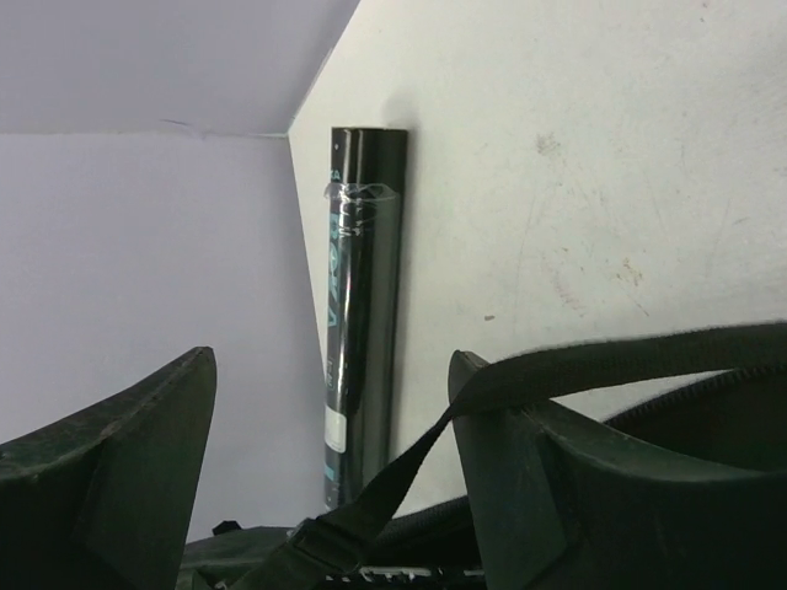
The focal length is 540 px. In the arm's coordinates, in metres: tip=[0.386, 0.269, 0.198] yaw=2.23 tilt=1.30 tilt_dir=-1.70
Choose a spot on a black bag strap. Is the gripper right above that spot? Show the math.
Black bag strap: pixel (702, 357)
Spot straight below the gripper: (761, 317)
Gap right in the image ≈ -0.011 m
Gap up in the image ≈ -0.017 m
Image right, in the arm's axes = (cos(yaw), sin(yaw)) = (cos(2.23), sin(2.23)) = (-0.612, 0.790)
Image up, in the arm's axes = (-sin(yaw), cos(yaw)) = (-0.790, -0.612)
Move = gap right × image right + gap up × image up = -0.011 × (-0.612, 0.790) + (-0.017) × (-0.790, -0.612) = (0.020, 0.002) m
Target = tip + move = (0.386, 0.269) + (0.020, 0.002) = (0.406, 0.271) m
Length of the move = √(0.020² + 0.002²) = 0.02010 m
Lined up (within 0.02 m)? 0.02010 ≥ 0.02, so no
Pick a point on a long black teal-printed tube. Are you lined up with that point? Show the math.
Long black teal-printed tube: pixel (369, 150)
Spot straight below the gripper: (761, 317)
Gap right in the image ≈ -0.291 m
Gap up in the image ≈ 0.104 m
Image right, in the arm's axes = (cos(yaw), sin(yaw)) = (cos(2.23), sin(2.23)) = (-0.612, 0.790)
Image up, in the arm's axes = (-sin(yaw), cos(yaw)) = (-0.790, -0.612)
Move = gap right × image right + gap up × image up = -0.291 × (-0.612, 0.790) + 0.104 × (-0.790, -0.612) = (0.096, -0.294) m
Target = tip + move = (0.386, 0.269) + (0.096, -0.294) = (0.482, -0.025) m
Length of the move = √(0.096² + (-0.294)²) = 0.309 m
Lined up (within 0.02 m)? 0.309 ≥ 0.02, so no
